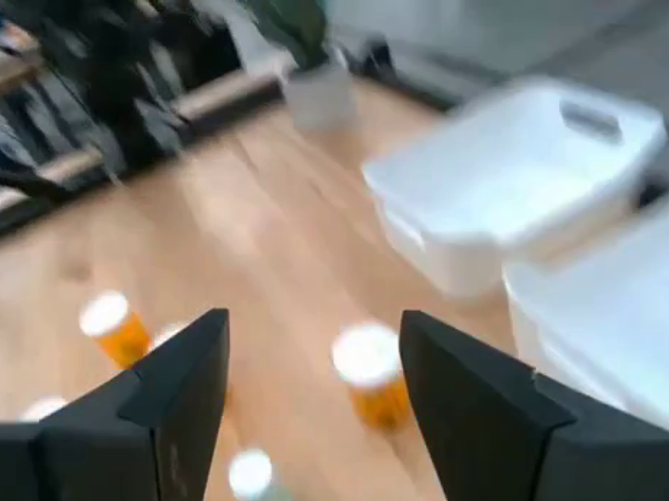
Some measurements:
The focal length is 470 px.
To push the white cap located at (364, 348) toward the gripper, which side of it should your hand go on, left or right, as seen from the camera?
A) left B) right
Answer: B) right
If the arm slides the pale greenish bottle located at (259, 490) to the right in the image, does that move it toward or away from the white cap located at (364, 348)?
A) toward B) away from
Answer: A) toward
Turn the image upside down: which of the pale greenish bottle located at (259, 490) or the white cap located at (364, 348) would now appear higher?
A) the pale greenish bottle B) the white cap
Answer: A) the pale greenish bottle
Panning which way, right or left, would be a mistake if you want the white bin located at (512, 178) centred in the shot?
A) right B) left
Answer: B) left
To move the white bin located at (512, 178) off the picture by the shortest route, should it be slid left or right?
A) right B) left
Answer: A) right
